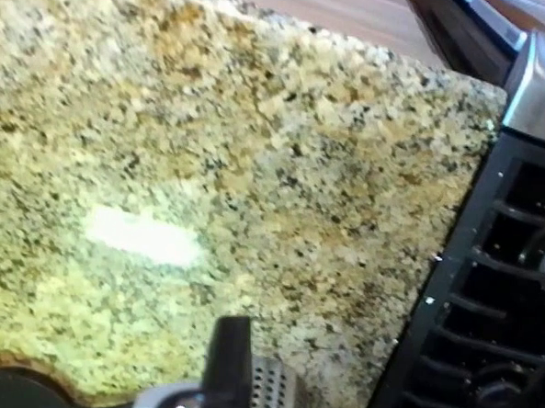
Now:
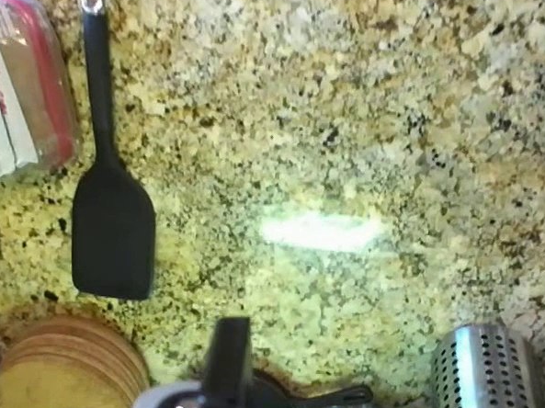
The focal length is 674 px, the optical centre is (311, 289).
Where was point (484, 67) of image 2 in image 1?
[277, 128]
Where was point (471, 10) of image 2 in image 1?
[268, 75]
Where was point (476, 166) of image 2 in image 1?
[264, 214]
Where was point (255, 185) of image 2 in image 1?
[54, 196]
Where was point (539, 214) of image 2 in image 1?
[317, 266]
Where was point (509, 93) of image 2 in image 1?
[297, 155]
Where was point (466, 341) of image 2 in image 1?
hidden
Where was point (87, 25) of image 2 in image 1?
out of view
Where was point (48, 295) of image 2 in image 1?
out of view
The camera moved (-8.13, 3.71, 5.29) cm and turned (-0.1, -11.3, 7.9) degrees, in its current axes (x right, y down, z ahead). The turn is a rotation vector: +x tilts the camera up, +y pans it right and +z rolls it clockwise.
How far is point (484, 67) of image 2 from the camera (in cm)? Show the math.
Match in image 1: (277, 128)
Lens distortion: small
Without the rotation = (277, 128) rotated by (0.1, 11.3, -7.9) degrees = (388, 123)
Parallax in x = 388 - 484 = -96 px
Pixels from centre = 388 - 311 = 77 px
Depth = (focal length * move right - pixels from centre * move ahead) / parallax = (674 * (-8.13) - 77 * 5.29) / (-96) = (-5479.62 - 407.33) / (-96) = -5886.95 / (-96) = 61.3 cm
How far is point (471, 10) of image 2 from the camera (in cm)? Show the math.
Match in image 1: (268, 75)
Lens distortion: small
Without the rotation = (268, 75) rotated by (0.1, 11.3, -7.9) degrees = (372, 72)
Parallax in x = 372 - 471 = -99 px
Pixels from centre = 372 - 311 = 61 px
Depth = (focal length * move right - pixels from centre * move ahead) / parallax = (674 * (-8.13) - 61 * 5.29) / (-99) = (-5479.62 - 322.69) / (-99) = -5802.31 / (-99) = 58.6 cm
